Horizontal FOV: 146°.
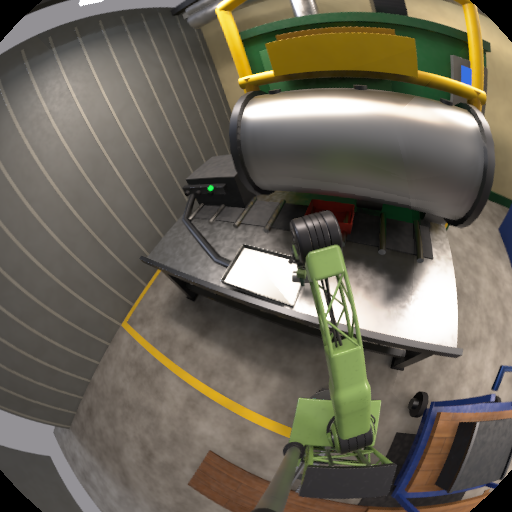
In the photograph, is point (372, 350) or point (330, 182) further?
point (372, 350)

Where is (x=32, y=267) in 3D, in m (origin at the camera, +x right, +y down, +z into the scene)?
(-2.494, 0.128, 1.229)

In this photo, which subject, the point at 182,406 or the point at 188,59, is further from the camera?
the point at 188,59

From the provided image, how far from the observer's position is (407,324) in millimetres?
876

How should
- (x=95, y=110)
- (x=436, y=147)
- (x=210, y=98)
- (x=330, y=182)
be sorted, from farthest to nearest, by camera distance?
1. (x=210, y=98)
2. (x=95, y=110)
3. (x=330, y=182)
4. (x=436, y=147)

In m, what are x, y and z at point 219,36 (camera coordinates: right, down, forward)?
(-0.690, -4.148, 2.102)

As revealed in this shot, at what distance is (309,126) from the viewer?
2.666 feet

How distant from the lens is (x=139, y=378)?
1.863 metres

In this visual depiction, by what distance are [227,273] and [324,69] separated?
1433 mm

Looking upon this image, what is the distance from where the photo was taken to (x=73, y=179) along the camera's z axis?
152.1 centimetres

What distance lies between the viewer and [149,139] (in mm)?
2276

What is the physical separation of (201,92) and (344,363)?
4.187 metres

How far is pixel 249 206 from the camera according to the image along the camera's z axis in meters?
1.839

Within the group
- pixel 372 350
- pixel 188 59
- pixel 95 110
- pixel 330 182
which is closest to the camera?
pixel 330 182

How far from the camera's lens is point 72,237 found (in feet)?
5.500

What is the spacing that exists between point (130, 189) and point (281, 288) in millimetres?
2406

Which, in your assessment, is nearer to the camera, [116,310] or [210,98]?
[116,310]

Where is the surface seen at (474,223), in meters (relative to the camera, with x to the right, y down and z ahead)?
(3.584, -0.533, 1.848)

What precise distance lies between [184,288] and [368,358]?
2.103 m

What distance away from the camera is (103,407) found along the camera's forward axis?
1.615 m

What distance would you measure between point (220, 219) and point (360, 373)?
1.707 meters

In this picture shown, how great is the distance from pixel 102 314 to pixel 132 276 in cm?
73.9

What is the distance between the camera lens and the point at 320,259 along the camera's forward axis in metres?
0.476
